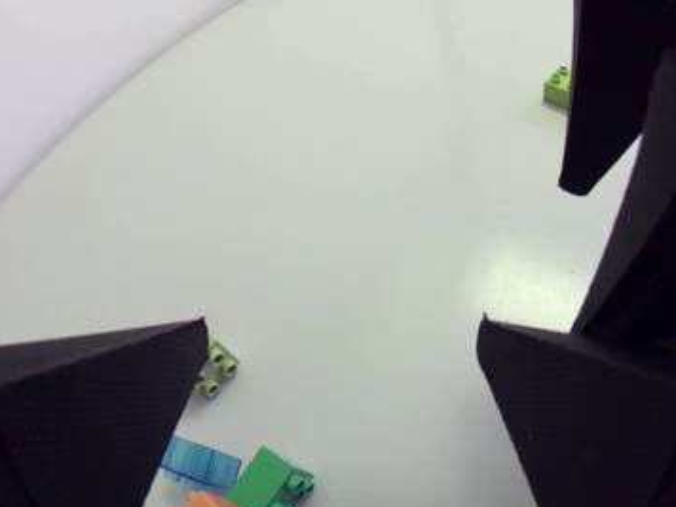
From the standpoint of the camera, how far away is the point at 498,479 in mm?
173

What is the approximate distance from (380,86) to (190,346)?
0.33m

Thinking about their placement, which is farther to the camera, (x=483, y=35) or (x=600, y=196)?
(x=483, y=35)

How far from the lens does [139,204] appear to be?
1.165 feet

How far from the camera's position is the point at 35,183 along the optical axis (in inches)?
17.52

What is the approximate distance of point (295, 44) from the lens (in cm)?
46.2

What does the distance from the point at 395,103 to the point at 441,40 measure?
4.66 inches

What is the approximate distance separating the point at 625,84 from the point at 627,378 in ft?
0.35

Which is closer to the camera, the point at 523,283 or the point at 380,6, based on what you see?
the point at 523,283

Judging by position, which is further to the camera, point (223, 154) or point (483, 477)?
point (223, 154)

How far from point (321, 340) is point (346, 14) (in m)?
0.43

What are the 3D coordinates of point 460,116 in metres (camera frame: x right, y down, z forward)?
(0.098, -0.107, 0.320)

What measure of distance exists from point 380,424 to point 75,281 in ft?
0.91

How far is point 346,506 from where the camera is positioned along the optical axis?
0.18 m

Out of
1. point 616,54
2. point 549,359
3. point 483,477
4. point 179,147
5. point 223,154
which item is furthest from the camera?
point 179,147

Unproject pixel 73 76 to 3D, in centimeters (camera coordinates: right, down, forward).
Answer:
(-37.3, -23.8, 48.4)

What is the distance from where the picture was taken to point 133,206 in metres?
0.36

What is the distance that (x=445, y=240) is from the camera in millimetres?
258

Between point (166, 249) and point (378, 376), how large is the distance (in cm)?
19.1

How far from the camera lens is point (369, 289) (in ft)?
0.83

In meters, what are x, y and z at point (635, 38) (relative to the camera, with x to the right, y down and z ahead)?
(0.097, -0.067, 0.102)

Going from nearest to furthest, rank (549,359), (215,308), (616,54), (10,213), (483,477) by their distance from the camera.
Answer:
(549,359), (616,54), (483,477), (215,308), (10,213)

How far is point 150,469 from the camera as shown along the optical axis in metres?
0.08
